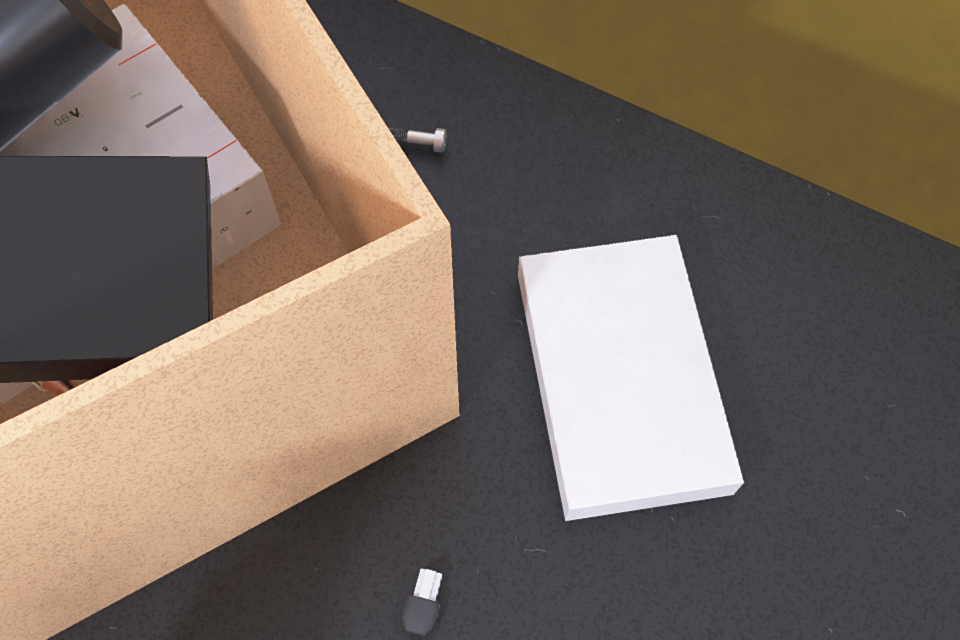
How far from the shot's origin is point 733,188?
65.7 cm

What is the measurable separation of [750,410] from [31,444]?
0.391 meters

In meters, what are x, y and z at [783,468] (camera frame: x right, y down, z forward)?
(0.171, 0.084, 0.580)

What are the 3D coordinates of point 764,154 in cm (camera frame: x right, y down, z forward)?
(28.9, -16.8, 104.4)

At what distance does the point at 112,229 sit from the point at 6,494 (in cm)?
14.7

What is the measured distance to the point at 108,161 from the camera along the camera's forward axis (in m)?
0.495

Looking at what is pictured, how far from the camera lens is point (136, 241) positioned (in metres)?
0.486

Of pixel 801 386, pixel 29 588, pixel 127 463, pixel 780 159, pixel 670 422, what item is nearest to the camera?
pixel 127 463

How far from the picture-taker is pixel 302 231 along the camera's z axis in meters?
0.640

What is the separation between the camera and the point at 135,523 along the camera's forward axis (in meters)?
0.474

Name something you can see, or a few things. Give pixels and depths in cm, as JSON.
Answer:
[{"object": "bolt", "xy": [422, 137], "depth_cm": 66.0}, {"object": "plug", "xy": [422, 604], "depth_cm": 53.6}]

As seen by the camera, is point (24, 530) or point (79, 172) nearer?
point (24, 530)

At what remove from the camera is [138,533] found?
1.595ft

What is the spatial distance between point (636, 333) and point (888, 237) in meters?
0.186

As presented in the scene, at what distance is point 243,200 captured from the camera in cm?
59.5

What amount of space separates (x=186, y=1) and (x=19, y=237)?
30.3 centimetres

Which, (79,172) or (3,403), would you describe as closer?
(79,172)

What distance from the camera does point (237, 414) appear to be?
434 mm
